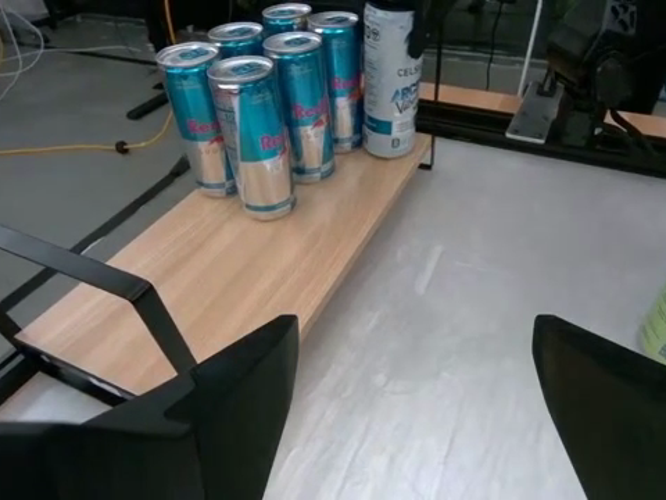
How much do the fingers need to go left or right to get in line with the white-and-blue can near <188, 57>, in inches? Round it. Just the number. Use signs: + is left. 6
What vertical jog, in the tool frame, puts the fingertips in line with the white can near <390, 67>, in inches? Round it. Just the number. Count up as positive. 3
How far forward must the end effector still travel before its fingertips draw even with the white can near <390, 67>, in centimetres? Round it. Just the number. 36
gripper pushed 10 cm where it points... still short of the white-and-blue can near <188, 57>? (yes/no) Yes.
